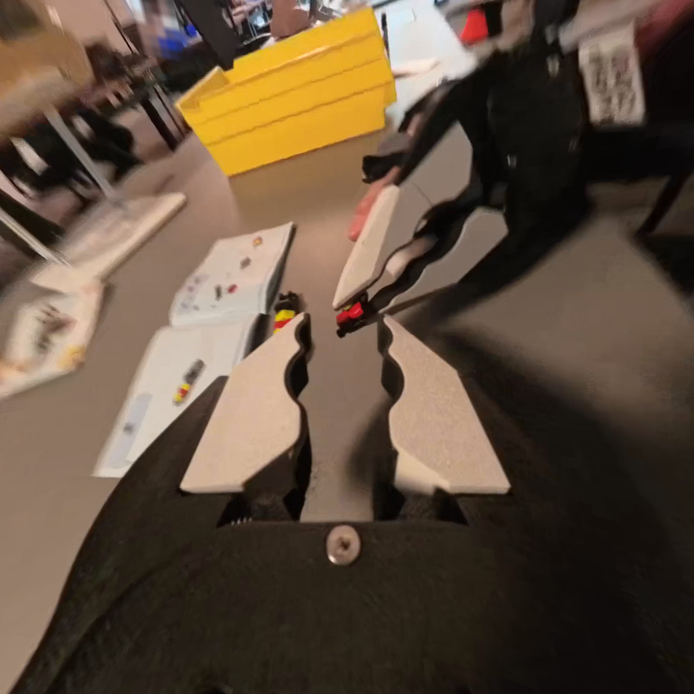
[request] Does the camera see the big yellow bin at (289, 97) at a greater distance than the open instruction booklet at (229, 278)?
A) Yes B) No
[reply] A
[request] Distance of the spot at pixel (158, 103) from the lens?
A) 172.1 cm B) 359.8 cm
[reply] B
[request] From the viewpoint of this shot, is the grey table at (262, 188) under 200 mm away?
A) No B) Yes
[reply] A
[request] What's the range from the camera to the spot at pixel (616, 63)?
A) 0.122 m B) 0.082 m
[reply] A
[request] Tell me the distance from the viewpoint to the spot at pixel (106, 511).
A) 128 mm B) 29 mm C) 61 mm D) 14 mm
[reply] C
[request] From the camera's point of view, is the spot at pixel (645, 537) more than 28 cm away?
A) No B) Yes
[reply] A
